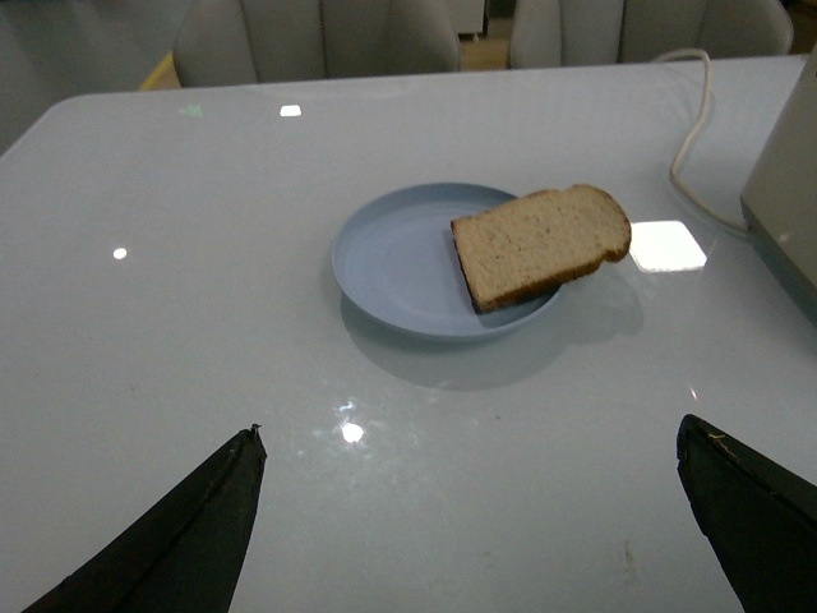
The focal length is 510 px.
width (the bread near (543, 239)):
13 cm
